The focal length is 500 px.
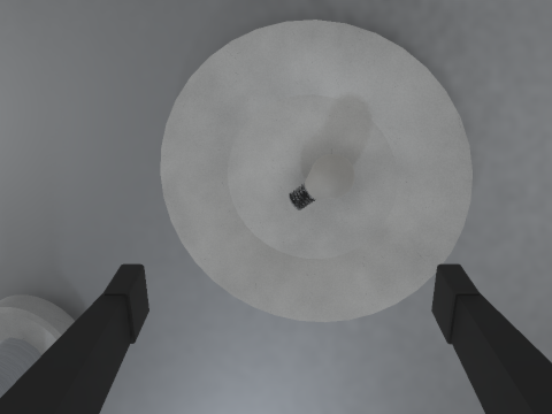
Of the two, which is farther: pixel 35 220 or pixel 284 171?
pixel 35 220

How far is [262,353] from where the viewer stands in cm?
34.0

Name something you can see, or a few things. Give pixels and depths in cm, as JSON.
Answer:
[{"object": "plate", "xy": [271, 147], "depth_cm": 28.5}]

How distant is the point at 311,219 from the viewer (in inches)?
11.61

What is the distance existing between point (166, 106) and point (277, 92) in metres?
0.070

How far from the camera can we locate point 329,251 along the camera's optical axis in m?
0.299

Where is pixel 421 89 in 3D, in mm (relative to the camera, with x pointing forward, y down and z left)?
(249, -59, -73)

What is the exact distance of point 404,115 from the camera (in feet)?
0.846

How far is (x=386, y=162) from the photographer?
274 millimetres

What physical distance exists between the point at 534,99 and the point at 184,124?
0.186 metres

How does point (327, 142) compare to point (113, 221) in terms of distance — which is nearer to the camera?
point (327, 142)

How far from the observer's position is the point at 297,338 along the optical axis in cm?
33.0

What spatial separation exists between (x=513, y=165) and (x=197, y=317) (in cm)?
22.0

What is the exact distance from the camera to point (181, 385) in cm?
36.5

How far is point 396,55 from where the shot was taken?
0.805 ft

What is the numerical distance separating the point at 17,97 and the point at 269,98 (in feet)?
0.535

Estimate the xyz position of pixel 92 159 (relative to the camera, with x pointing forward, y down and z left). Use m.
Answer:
(0.316, -0.030, 0.116)
